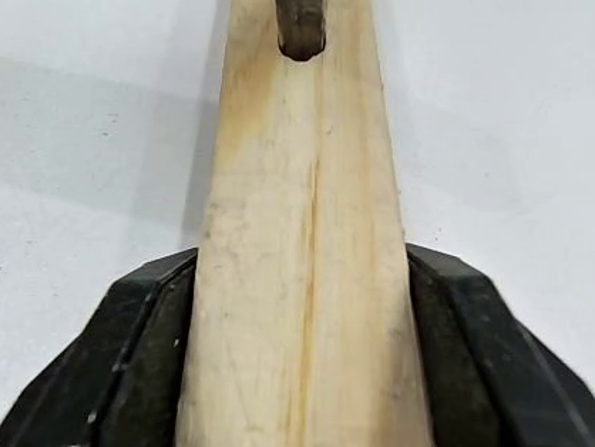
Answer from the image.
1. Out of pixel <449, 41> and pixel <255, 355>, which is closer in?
pixel <255, 355>
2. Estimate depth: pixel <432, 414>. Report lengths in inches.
2.7
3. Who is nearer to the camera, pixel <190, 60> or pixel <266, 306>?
pixel <266, 306>
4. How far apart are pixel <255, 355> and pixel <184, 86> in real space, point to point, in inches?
3.3
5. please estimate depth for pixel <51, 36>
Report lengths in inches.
5.2
